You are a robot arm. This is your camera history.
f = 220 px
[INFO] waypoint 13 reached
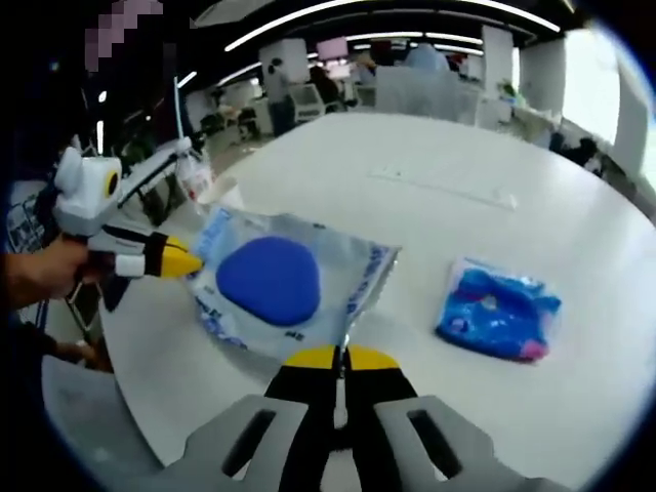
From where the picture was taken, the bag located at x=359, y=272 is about 157 millimetres away.
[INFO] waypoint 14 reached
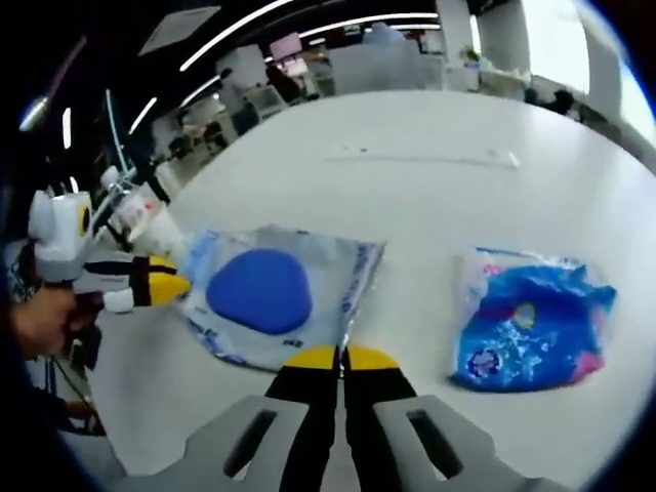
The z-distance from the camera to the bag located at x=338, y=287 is 161 millimetres.
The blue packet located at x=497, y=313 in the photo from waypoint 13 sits 165 millimetres from the camera.
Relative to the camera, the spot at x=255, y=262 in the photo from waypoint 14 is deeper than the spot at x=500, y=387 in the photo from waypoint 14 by 105 millimetres.
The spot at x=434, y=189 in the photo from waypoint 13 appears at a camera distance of 349 millimetres.
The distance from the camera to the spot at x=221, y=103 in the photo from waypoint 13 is 3117 millimetres.
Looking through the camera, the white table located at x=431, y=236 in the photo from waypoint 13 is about 273 millimetres away.
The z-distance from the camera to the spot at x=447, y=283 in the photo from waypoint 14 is 145 millimetres.
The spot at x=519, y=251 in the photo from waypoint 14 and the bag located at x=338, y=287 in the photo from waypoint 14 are 160 millimetres apart.
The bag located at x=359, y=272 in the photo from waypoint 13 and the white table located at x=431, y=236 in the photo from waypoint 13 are 163 millimetres apart.
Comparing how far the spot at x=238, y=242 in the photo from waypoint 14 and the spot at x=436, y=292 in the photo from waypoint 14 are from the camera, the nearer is the spot at x=436, y=292 in the photo from waypoint 14.
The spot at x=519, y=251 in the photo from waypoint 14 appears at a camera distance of 140 millimetres.
